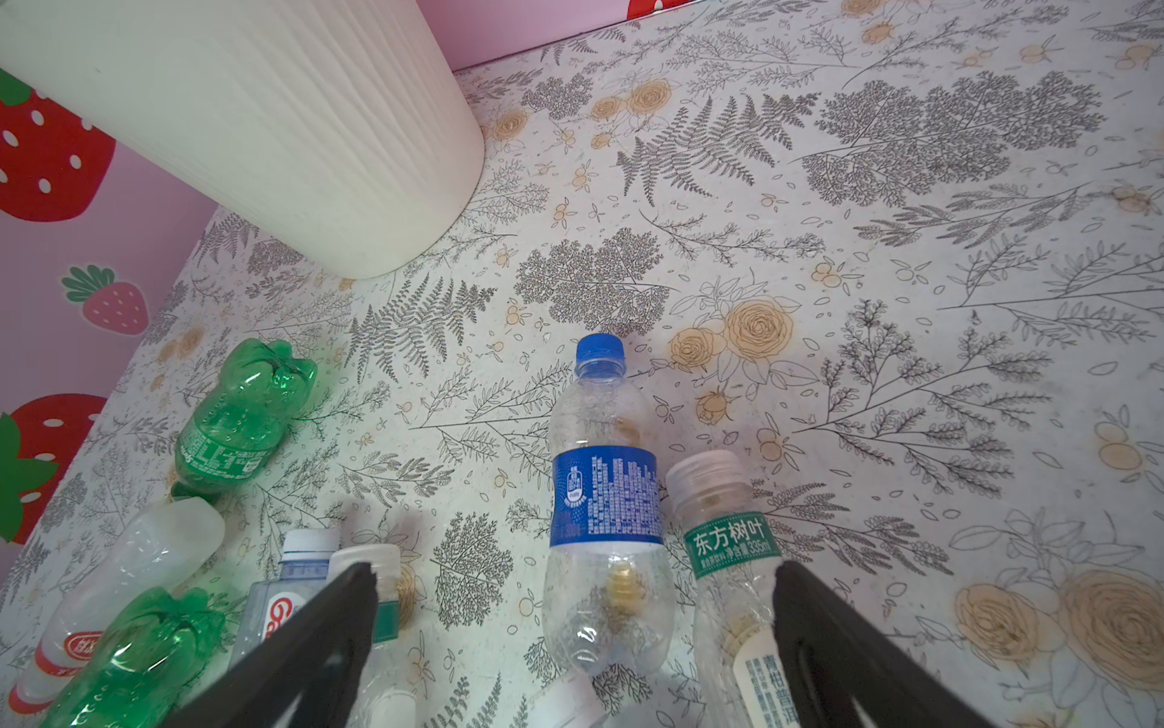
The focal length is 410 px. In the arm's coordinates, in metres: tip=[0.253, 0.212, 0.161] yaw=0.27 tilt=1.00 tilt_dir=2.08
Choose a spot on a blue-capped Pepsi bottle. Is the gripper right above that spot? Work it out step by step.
Blue-capped Pepsi bottle: pixel (608, 597)
Where the gripper would land: (655, 588)
Error right in the picture ≈ -0.020 m
Error up in the picture ≈ -0.004 m
Picture right, in the arm's axes = (cos(yaw), sin(yaw)) = (cos(0.27), sin(0.27)) = (0.964, 0.267)
Picture up, in the arm's axes = (-sin(yaw), cos(yaw)) = (-0.267, 0.964)
Move = error right × picture right + error up × picture up = -0.020 × (0.964, 0.267) + (-0.004) × (-0.267, 0.964) = (-0.018, -0.009) m
New position = tip + move = (0.253, 0.212) + (-0.018, -0.009) = (0.235, 0.203) m
Distance to move = √((-0.018)² + (-0.009)²) = 0.02012 m
Lined up (within 0.02 m)? 0.02012 ≥ 0.02, so no
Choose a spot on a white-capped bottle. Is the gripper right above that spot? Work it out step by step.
White-capped bottle: pixel (729, 542)
Where the gripper would land: (655, 588)
Error right in the picture ≈ 0.035 m
Error up in the picture ≈ 0.016 m
Picture right, in the arm's axes = (cos(yaw), sin(yaw)) = (cos(0.27), sin(0.27)) = (0.964, 0.267)
Picture up, in the arm's axes = (-sin(yaw), cos(yaw)) = (-0.267, 0.964)
Move = error right × picture right + error up × picture up = 0.035 × (0.964, 0.267) + 0.016 × (-0.267, 0.964) = (0.029, 0.025) m
New position = tip + move = (0.253, 0.212) + (0.029, 0.025) = (0.282, 0.237) m
Distance to move = √(0.029² + 0.025²) = 0.038 m
Lined up (within 0.02 m)? 0.038 ≥ 0.02, so no
